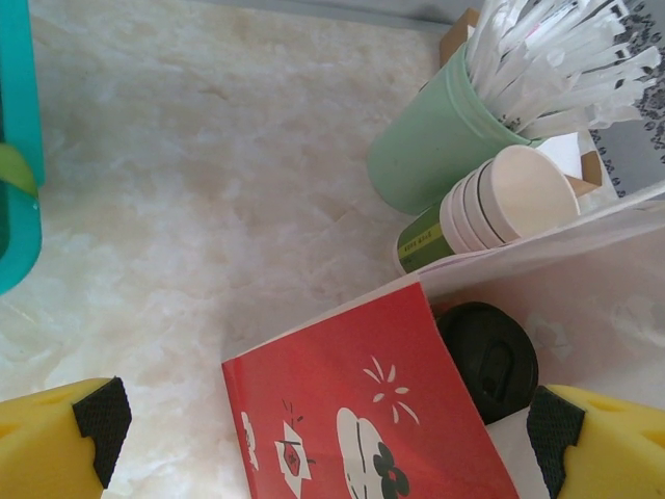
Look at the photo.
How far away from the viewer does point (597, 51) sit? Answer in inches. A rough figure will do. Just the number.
13
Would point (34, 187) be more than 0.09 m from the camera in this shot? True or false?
True.
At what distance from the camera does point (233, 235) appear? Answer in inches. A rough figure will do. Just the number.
14
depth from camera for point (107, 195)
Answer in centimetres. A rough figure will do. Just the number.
33
